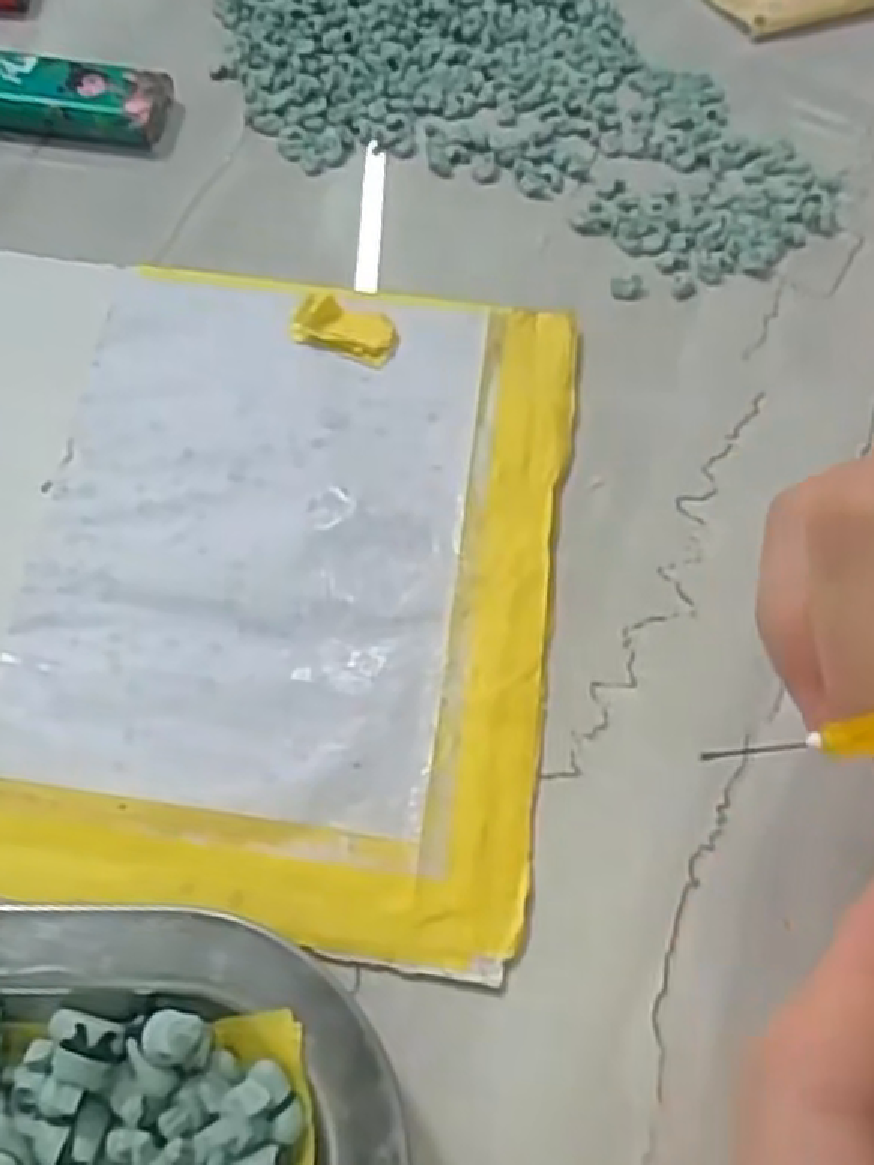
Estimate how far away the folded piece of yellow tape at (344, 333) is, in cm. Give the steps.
Opposite edges: (294, 310), (398, 343)
Real size: about 2.5 cm
Size in the image = sqrt((398 - 294)^2 + (343 - 310)^2) = 109 px
Focal length: about 1140 px
Depth = focal length * real size / size in the image = 1140 * 2.5 / 109 = 26.1 cm
